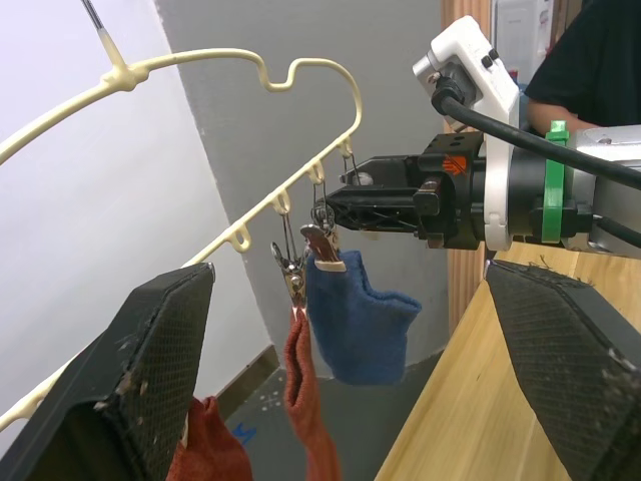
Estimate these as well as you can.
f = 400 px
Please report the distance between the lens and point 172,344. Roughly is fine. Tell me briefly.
About 7 cm.
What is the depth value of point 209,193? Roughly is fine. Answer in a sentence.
Its depth is about 107 cm.
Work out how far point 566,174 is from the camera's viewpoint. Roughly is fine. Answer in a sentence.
It's roughly 18 cm from the lens.
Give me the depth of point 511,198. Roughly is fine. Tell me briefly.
19 cm from the camera.
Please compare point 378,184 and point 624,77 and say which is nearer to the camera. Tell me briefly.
Going with point 378,184.
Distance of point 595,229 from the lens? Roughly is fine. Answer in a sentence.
I'd estimate 17 cm.
